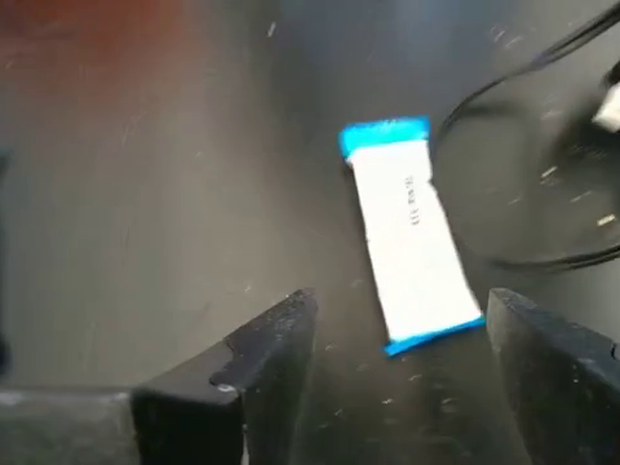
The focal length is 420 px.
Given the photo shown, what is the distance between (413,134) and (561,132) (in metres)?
0.070

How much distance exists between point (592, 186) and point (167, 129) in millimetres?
176

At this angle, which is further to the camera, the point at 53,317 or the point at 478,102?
the point at 478,102

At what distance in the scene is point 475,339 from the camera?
142mm

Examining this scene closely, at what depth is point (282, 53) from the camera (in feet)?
0.623

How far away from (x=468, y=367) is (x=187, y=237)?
11.1 cm

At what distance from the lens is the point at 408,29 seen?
0.193m

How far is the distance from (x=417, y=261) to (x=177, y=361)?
0.088 metres

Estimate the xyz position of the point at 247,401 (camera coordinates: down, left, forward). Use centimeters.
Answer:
(2.6, 0.9, 6.5)

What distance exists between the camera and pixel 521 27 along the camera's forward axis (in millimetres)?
192

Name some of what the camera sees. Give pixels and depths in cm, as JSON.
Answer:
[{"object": "slim white-and-blue wrapped candy bar", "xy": [407, 233], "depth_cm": 14.4}]

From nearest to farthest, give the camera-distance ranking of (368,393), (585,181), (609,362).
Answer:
(609,362) → (368,393) → (585,181)

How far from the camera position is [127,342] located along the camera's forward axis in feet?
0.483

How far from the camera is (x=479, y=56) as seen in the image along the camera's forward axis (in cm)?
18.6

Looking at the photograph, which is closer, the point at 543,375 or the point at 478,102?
the point at 543,375

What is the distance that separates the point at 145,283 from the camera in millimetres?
154

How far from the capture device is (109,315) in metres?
0.151

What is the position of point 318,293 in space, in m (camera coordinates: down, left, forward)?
(0.022, -0.003, 0.150)
